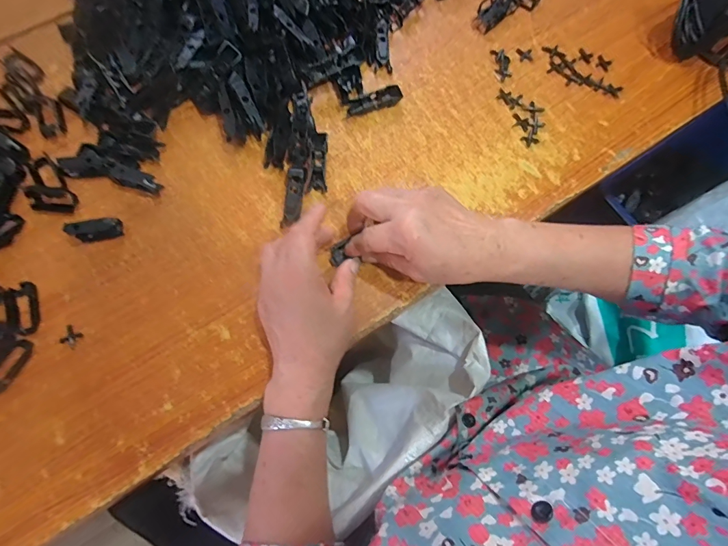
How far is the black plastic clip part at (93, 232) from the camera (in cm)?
38.3
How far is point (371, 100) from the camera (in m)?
0.421
